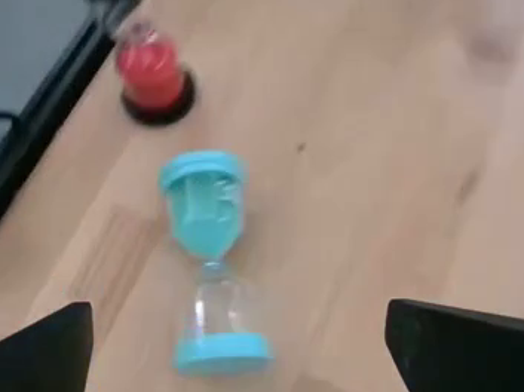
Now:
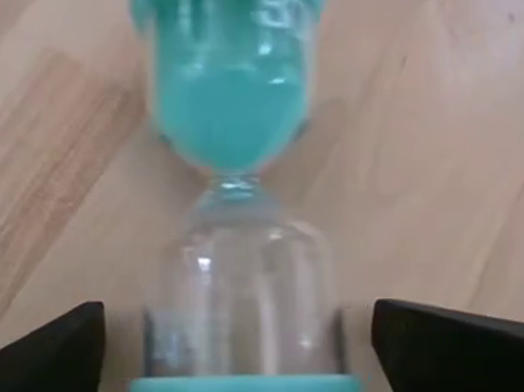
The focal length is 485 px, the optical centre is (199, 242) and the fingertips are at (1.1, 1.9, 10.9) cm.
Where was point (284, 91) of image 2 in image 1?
[226, 223]
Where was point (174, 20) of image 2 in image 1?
[182, 194]
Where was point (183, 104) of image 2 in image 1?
[185, 232]
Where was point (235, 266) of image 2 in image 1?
[209, 301]
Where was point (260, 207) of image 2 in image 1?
[221, 272]
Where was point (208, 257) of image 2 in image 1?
[197, 297]
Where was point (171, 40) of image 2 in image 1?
[180, 202]
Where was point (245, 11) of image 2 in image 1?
[210, 194]
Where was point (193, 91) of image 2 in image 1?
[189, 226]
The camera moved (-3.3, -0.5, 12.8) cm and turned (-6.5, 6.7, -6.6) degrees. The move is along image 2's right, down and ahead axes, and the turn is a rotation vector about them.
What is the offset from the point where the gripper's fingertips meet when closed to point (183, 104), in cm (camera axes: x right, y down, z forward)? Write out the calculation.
Same point in image 1: (185, 232)
Lens distortion: small
Without the rotation = (185, 232) rotated by (6.5, -6.7, 6.6) degrees = (132, 171)
Shift in y = 171 − 104 = 67 px
Pixels from centre = 171 − 242 = -71 px
Depth = (focal length × move down − pixels from centre × move ahead) / shift = (485 × (-0.5) − (-71) × 12.8) / 67 = (-242.5 − (-908.8)) / 67 = 666.3 / 67 = 9.9 cm
Right of the camera = (x − centre x) × depth / focal length = (183 − 199) × 9.9 / 485 = -0.3 cm
Down from the camera = (y − centre y) × depth / focal length = (104 − 242) × 9.9 / 485 = -2.8 cm
Offset = (right, down, depth) − fingertips = (-0.3, -2.8, 9.9) − (1.1, 1.9, 10.9) = (-1.4, -4.7, -1.0) cm
Would the fingertips close on that exact spot? no
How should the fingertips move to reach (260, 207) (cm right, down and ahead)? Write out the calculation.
Same point in image 1: (221, 272)
Lens distortion: small
Without the rotation = (221, 272) rotated by (6.5, -6.7, 6.6) degrees = (164, 216)
Shift in x = 164 − 260 = -96 px
Pixels from centre = 164 − 199 = -35 px
Depth = (focal length × move right − pixels from centre × move ahead) / shift = (485 × (-3.3) − (-35) × 12.8) / (-96) = (-1600.5 − (-448)) / (-96) = -1152.5 / (-96) = 12.0 cm
Right of the camera = (x − centre x) × depth / focal length = (260 − 199) × 12.0 / 485 = 1.5 cm
Down from the camera = (y − centre y) × depth / focal length = (207 − 242) × 12.0 / 485 = -0.9 cm
Offset = (right, down, depth) − fingertips = (1.5, -0.9, 12.0) − (1.1, 1.9, 10.9) = (0.4, -2.8, 1.1) cm
Would the fingertips close on that exact spot? no
